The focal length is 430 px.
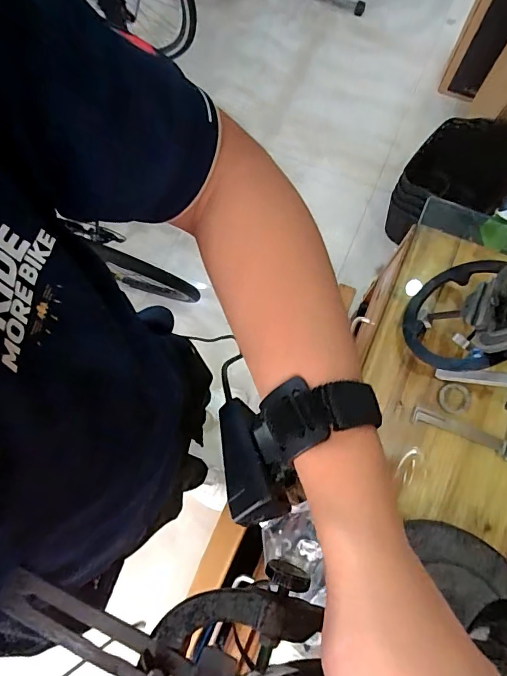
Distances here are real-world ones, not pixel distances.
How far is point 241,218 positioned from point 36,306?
0.426 ft

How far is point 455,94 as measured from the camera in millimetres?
1772

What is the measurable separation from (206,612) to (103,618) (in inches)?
2.48

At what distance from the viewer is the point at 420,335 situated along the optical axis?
651mm

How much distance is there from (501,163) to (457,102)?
1.409ft

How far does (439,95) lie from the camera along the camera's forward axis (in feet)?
5.848

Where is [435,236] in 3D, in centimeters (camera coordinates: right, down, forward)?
(30.2, -16.9, 70.7)

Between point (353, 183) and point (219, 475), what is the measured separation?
128.7 centimetres

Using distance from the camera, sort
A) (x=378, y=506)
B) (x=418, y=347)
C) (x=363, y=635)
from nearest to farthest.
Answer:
(x=363, y=635) < (x=378, y=506) < (x=418, y=347)

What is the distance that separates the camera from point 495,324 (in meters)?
0.522

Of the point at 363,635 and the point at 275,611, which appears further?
the point at 275,611

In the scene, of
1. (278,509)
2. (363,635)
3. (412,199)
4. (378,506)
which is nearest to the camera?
(363,635)

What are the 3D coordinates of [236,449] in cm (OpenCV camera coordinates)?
(-1.0, 6.6, 25.2)

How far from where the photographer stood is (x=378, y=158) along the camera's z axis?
1665 mm

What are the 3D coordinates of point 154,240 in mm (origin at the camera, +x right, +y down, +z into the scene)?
(-381, -377, 1640)

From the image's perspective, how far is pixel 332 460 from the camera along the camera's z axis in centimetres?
20.0

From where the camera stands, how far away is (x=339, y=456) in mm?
199

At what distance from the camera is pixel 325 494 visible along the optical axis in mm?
199

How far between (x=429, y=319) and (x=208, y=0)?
7.267 ft

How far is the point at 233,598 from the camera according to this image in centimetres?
26.1

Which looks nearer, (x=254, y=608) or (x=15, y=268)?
(x=15, y=268)

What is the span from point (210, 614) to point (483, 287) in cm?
51.3

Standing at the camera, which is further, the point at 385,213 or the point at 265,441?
the point at 385,213
